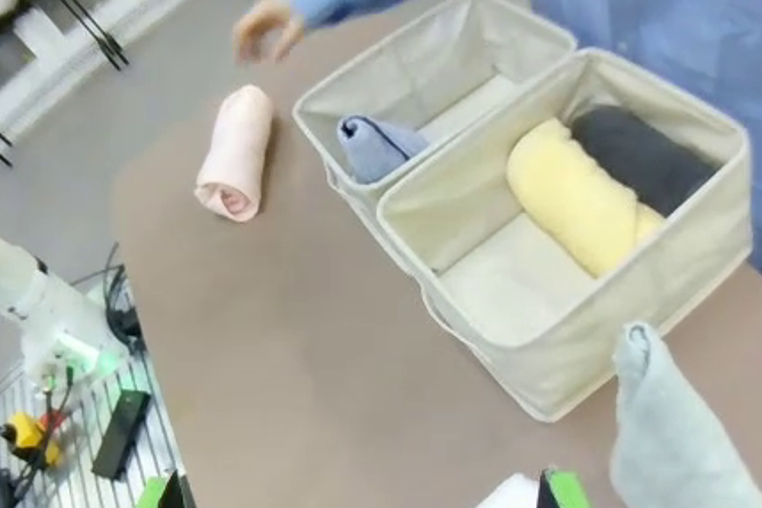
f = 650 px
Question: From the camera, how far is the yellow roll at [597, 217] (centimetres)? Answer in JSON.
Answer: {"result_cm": 54.5}

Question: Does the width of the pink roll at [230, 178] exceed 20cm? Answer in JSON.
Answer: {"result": false}

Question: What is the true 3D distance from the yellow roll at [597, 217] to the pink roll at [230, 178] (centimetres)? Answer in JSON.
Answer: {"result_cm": 49.7}

